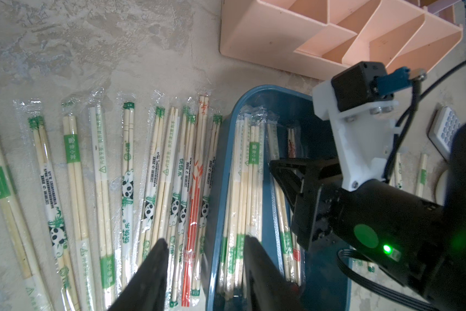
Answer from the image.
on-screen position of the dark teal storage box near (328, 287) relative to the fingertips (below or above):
Below
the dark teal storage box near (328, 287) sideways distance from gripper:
143 millimetres to the right
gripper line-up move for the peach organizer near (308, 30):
101 millimetres to the right, 100 millimetres up
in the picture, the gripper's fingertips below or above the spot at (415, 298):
Above
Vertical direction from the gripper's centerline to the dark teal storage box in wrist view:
Down
